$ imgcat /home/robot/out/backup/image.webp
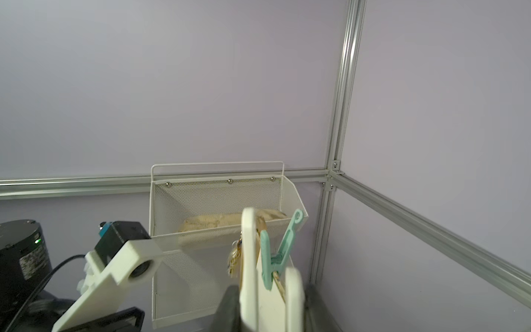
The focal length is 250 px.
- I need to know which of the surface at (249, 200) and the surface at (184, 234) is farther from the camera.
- The surface at (249, 200), by depth.
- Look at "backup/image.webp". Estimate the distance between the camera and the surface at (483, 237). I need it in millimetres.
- Maybe 402 millimeters.
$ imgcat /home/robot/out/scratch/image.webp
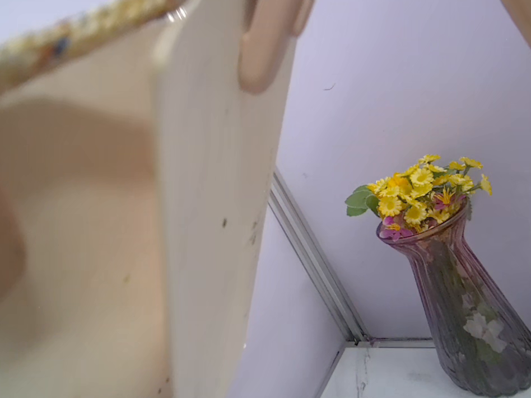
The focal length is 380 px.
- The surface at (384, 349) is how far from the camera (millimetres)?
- It's 634 millimeters away.
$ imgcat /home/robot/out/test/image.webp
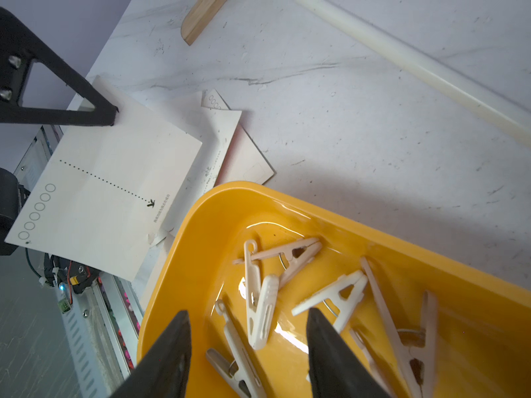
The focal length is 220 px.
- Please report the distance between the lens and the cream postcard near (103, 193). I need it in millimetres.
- Depth: 184 millimeters.
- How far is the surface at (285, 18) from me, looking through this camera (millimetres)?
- That's 250 millimeters.
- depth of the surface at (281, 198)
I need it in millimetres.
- Looks like 139 millimeters.
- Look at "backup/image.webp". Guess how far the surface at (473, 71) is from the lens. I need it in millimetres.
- Close to 403 millimeters.
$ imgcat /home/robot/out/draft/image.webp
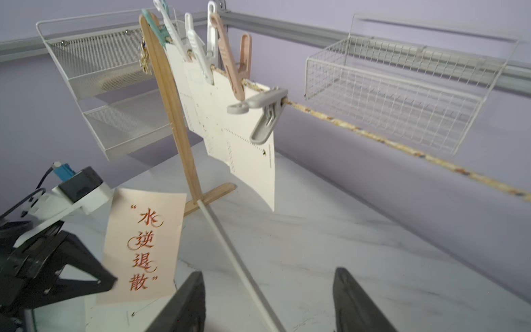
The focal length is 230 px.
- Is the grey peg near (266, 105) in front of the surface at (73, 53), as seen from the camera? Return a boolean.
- true
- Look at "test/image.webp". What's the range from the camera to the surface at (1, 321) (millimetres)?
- Around 358 millimeters.
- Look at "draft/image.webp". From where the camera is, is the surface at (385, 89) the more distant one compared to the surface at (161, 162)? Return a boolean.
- false
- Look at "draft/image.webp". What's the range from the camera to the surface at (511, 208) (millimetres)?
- Its depth is about 438 millimeters.
